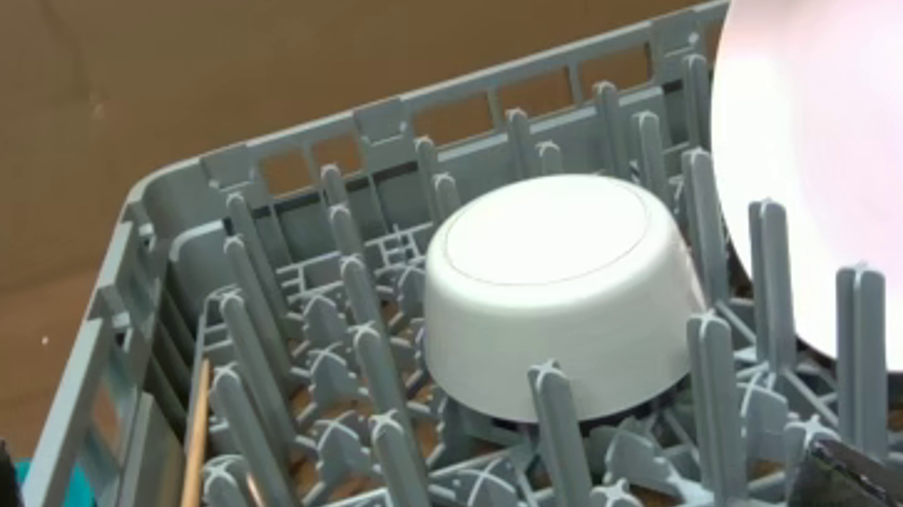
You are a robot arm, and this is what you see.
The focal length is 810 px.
After going 0.09 meters forward, am I still short of the white bowl @ column 560, row 272?
yes

Measure the sideways offset of the white bowl @ column 560, row 272 from the jaws.
That's 0.055 meters right.

The grey dish rack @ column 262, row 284 - right of the hand or not?
no

